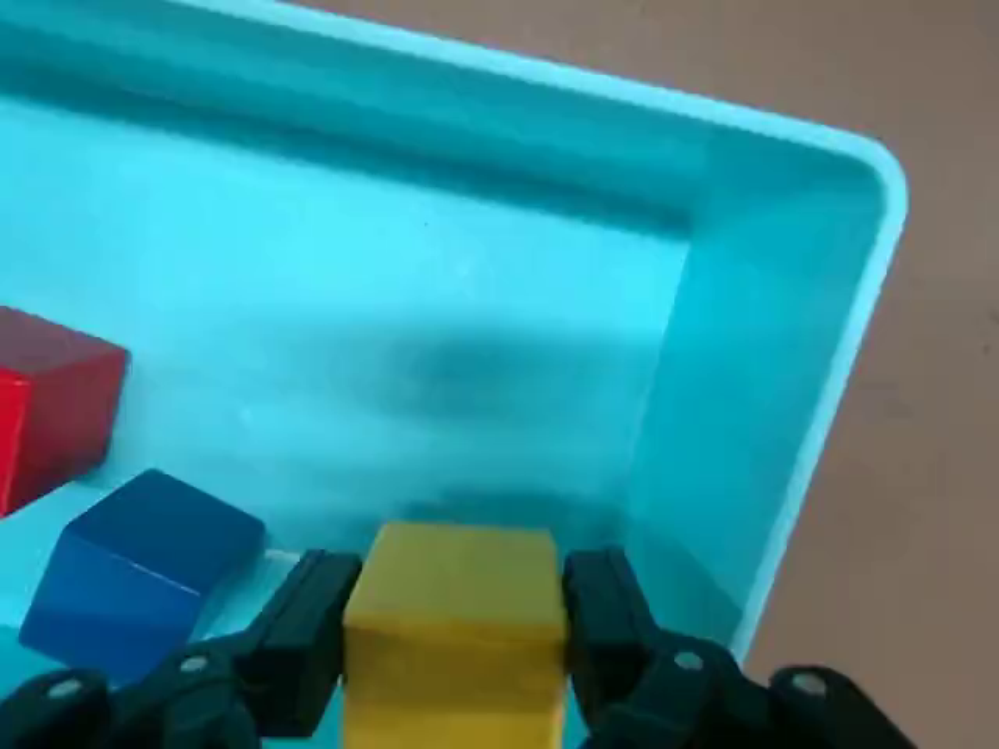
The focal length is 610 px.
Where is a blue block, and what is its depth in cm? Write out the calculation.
Position in the image: (150, 553)
Endpoints: (57, 540), (201, 612)
Apparent size = sqrt((201 - 57)^2 + (612 - 540)^2) = 161 px
True size ≈ 5.0 cm
Distance from the camera = focal length * true size / apparent size = 610 * 5.0 / 161 = 18.9 cm
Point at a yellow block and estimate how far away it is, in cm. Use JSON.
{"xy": [451, 623], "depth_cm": 11.8}
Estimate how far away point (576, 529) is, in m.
0.242
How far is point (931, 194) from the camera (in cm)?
21.6
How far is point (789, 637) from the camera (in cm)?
26.0
